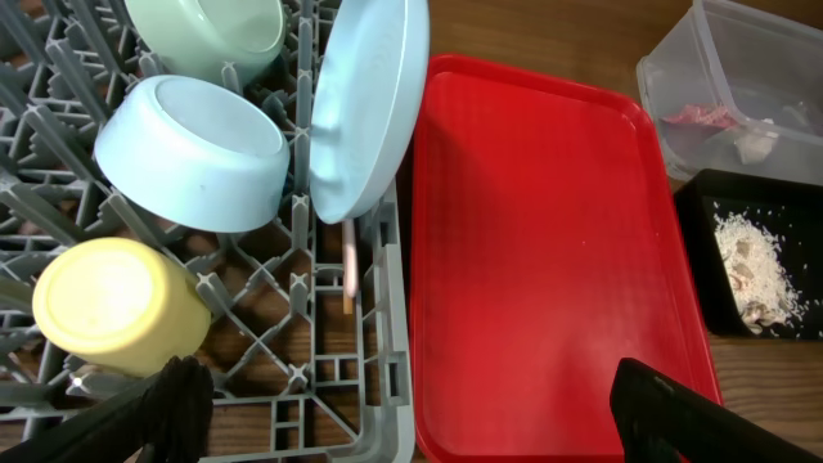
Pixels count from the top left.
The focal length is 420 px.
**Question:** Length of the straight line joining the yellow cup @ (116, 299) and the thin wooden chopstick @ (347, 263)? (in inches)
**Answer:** It comes to 5.8 inches.

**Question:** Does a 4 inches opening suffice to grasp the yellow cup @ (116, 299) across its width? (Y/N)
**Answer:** Y

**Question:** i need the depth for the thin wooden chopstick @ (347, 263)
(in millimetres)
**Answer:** I'd say 312 millimetres.

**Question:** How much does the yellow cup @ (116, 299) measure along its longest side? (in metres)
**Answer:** 0.094 metres or so.

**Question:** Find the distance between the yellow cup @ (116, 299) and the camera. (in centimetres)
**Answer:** 19.8 centimetres from the camera.

